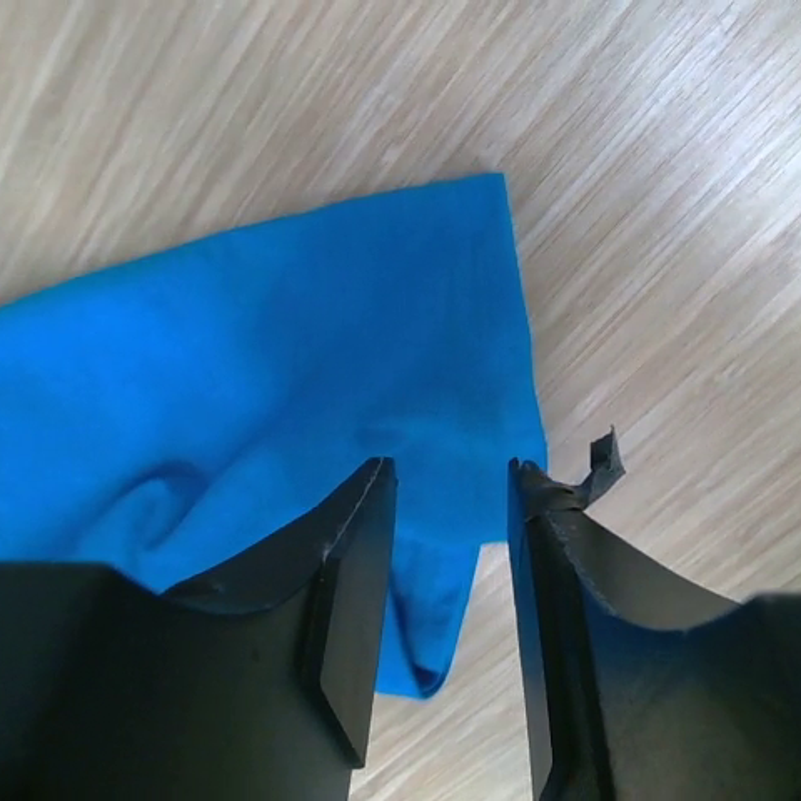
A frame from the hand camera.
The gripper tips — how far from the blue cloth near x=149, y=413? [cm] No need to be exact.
10 centimeters.

